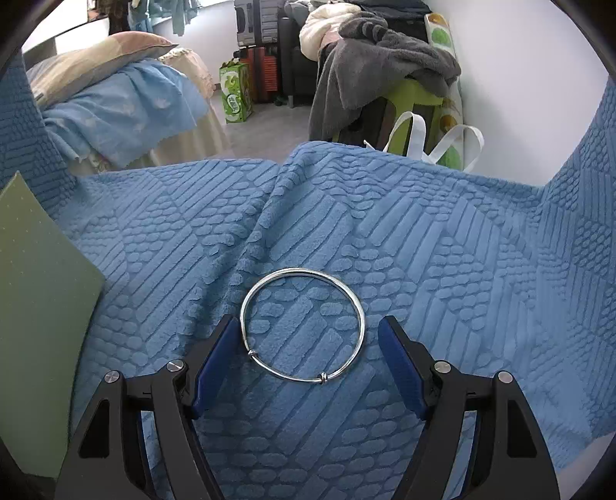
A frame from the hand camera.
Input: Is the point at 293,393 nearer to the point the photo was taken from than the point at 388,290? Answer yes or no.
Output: Yes.
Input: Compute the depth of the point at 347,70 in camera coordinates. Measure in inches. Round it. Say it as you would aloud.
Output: Eighteen inches.
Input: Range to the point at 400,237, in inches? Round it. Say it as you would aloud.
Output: Six inches.
